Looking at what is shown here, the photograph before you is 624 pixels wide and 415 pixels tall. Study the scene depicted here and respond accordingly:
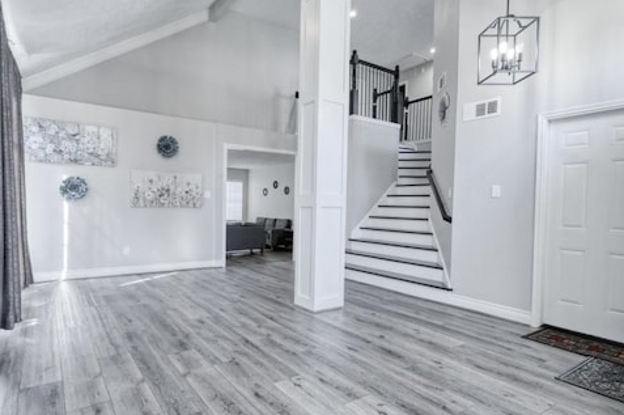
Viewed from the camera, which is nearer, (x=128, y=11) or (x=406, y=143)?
(x=128, y=11)

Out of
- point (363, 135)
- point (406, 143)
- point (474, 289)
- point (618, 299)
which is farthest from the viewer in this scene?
point (406, 143)

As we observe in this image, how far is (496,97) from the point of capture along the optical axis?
13.5 feet

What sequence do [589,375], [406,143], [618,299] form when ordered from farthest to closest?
[406,143] → [618,299] → [589,375]

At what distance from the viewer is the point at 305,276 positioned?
403 cm

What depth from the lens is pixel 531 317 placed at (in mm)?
3774

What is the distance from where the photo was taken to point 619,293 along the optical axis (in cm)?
342

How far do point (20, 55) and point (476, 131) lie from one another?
548 centimetres

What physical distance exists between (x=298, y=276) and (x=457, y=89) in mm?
2842

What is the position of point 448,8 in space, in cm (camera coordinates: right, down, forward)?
(165, -246, 475)

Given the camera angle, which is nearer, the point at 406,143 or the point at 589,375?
the point at 589,375

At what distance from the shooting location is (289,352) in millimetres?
2812

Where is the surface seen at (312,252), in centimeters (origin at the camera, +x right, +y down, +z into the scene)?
(-2, 49, 393)

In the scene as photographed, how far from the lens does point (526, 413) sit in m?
2.18

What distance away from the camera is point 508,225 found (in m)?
3.99

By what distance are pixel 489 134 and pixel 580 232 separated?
4.19ft

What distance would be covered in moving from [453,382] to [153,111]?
228 inches

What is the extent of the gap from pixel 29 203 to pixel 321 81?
4.42 metres

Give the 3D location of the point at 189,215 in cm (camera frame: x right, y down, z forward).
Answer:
(-222, 15, 625)

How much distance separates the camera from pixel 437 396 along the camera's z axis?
7.54 feet

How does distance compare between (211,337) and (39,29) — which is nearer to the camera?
(211,337)

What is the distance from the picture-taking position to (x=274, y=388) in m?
2.25

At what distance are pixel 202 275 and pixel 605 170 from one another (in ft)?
16.7
